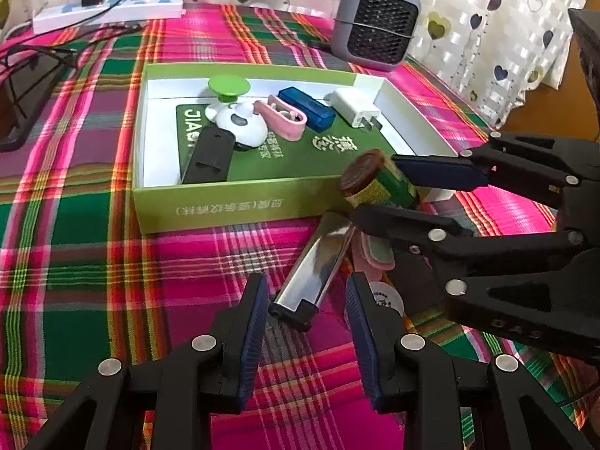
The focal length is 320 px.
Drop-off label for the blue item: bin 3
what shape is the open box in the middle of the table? It's a shallow rectangle with low sides.
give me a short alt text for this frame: Black robot grippers work over a plaid tablecloth, with a shallow open box of small items behind them.
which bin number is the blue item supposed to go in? The blue item goes in bin 3.
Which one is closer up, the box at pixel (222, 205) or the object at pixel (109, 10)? The box
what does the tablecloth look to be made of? Woven fabric
